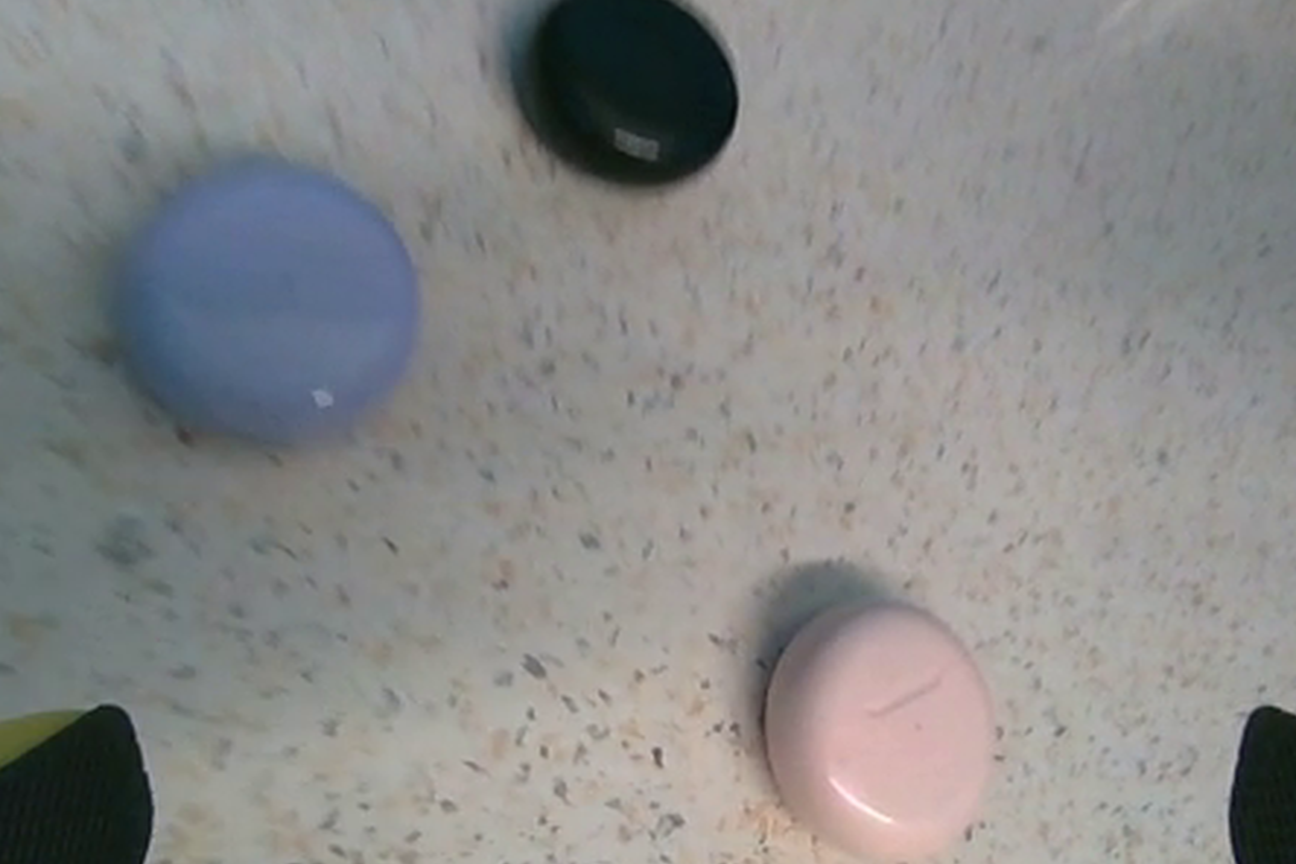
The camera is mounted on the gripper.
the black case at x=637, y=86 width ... 0.05 m
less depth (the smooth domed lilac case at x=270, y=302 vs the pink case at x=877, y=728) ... the smooth domed lilac case
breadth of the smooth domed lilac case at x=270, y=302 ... 0.05 m
